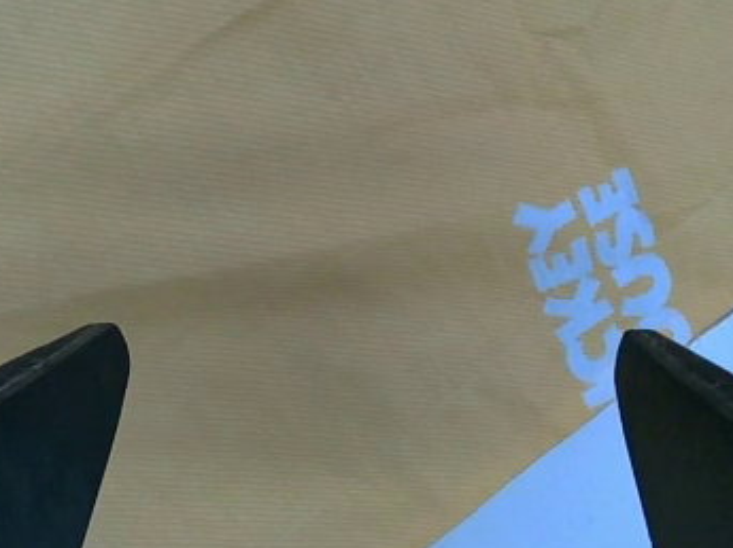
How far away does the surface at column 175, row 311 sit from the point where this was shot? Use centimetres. The surface at column 175, row 311 sits about 29.5 centimetres away.
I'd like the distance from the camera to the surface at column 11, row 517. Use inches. Estimated at 4.3 inches.
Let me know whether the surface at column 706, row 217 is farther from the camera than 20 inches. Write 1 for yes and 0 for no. 0
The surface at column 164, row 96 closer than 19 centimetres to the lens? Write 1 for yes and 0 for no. 0
